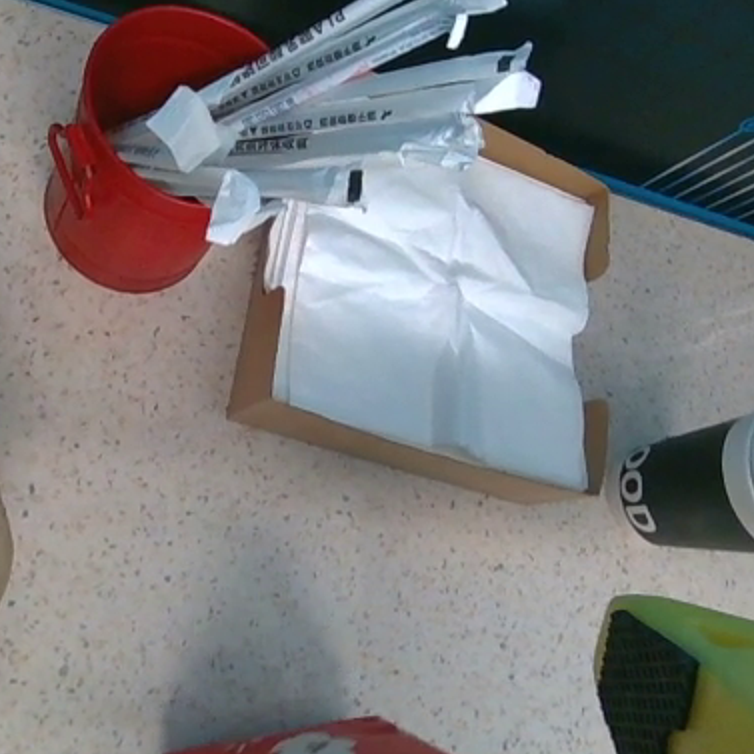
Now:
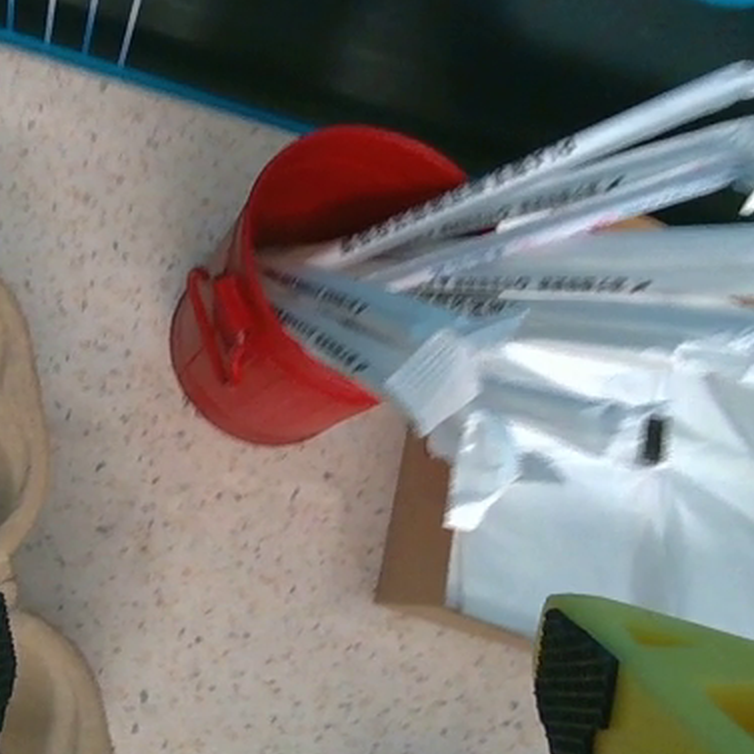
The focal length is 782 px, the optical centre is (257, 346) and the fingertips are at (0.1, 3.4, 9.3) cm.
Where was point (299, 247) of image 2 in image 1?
[140, 116]
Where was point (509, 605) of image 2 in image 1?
[329, 402]
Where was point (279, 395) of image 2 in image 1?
[129, 226]
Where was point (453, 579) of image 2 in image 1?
[279, 380]
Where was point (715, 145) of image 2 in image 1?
[434, 5]
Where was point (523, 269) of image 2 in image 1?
[307, 113]
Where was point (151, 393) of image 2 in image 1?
[29, 249]
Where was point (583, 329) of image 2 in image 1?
[344, 148]
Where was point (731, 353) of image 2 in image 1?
[435, 145]
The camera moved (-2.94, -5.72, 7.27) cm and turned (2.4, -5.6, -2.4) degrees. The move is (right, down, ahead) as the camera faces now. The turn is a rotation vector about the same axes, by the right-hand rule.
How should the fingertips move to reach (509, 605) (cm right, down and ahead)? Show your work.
Same point in image 1: (329, 402)
Lens distortion: small
Corrected for the turn = (329, 402) rotated by (-2.4, 5.6, 2.4) degrees = (404, 441)
Disparity in y = 441 - 605 = -164 px
Pixels from centre = 441 - 346 = 95 px
Depth = (focal length · move down - pixels from centre · move ahead) / disparity = (782 · (-5.72) - 95 · 7.27) / (-164) = (-4473.04 - 690.65) / (-164) = -5163.69 / (-164) = 31.5 cm
Right of the camera = (x - centre x) · depth / focal length = (509 - 257) · 31.5 / 782 = 10.2 cm
Down from the camera = (y - centre y) · depth / focal length = (605 - 346) · 31.5 / 782 = 10.4 cm
Offset = (right, down, depth) - fingertips = (10.2, 10.4, 31.5) - (0.1, 3.4, 9.3) = (10.1, 7.0, 22.2) cm
Between the fingers? no
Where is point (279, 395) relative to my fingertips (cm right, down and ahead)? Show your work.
Same point in image 1: (129, 226)
Lens distortion: small
Corrected for the turn = (129, 226) rotated by (-2.4, 5.6, 2.4) degrees = (211, 257)
Disparity in y = 257 - 395 = -138 px
Pixels from centre = 257 - 346 = -89 px
Depth = (focal length · move down - pixels from centre · move ahead) / disparity = (782 · (-5.72) - (-89) · 7.27) / (-138) = (-4473.04 - (-647.03)) / (-138) = -3826.01 / (-138) = 27.7 cm
Right of the camera = (x - centre x) · depth / focal length = (279 - 257) · 27.7 / 782 = 0.8 cm
Down from the camera = (y - centre y) · depth / focal length = (395 - 346) · 27.7 / 782 = 1.7 cm
Offset = (right, down, depth) - fingertips = (0.8, 1.7, 27.7) - (0.1, 3.4, 9.3) = (0.7, -1.7, 18.4) cm
Between the fingers? no
